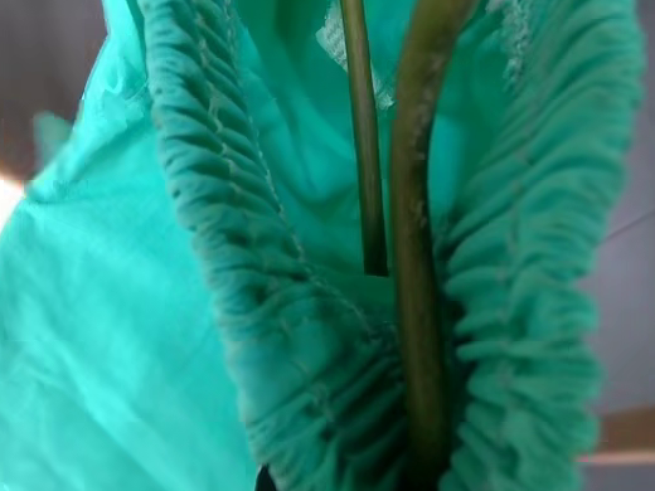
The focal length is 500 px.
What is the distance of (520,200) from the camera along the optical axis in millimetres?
66

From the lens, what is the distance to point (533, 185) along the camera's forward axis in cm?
6.6

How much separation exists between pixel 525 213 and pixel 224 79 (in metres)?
0.050

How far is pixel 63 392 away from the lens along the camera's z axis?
217 millimetres

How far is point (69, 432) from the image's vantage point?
0.218 metres

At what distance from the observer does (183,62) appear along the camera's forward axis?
0.240 feet

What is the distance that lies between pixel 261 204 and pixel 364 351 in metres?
0.026

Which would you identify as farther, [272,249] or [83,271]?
[83,271]

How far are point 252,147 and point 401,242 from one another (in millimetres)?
29

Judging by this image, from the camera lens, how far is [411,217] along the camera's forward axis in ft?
0.219

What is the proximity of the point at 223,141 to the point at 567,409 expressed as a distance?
2.28 inches

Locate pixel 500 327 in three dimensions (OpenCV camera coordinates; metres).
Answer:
(0.023, 0.011, 0.066)

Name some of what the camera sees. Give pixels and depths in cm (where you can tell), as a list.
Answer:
- bunched waistband (239, 317): 6.4 cm
- thin olive wire hanger (421, 254)

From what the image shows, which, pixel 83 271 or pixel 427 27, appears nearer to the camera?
pixel 427 27

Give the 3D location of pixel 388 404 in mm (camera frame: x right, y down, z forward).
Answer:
(8, 22, 69)

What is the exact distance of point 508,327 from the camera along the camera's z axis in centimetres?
6.5

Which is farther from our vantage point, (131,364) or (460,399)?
(131,364)

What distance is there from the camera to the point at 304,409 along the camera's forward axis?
6.3cm
